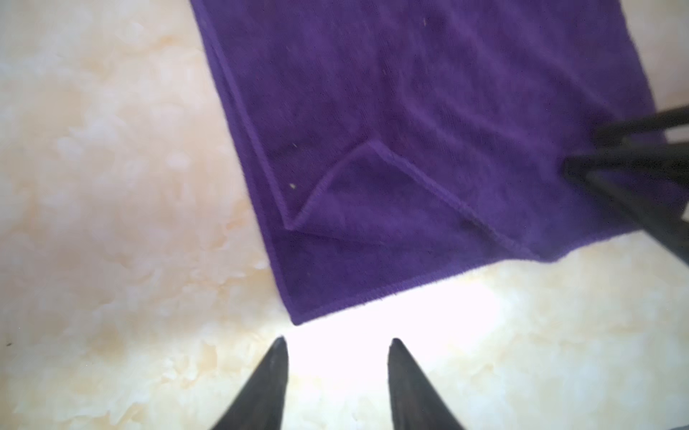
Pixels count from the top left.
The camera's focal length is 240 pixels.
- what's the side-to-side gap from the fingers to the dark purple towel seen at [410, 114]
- Right: 0.055 m.
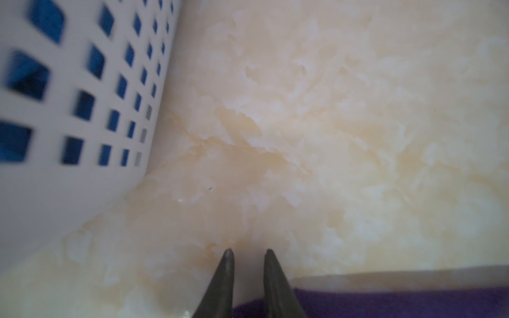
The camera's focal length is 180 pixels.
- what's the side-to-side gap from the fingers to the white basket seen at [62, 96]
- Left: 0.045 m.
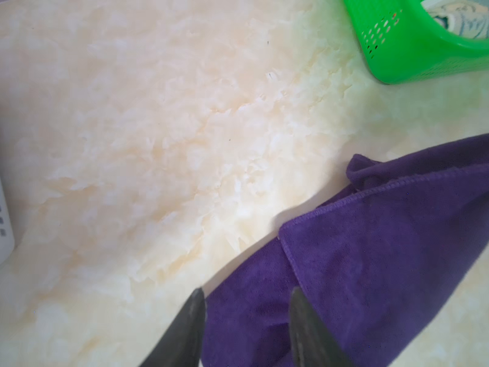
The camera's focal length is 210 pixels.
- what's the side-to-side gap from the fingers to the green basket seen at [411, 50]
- Right: 0.179 m.
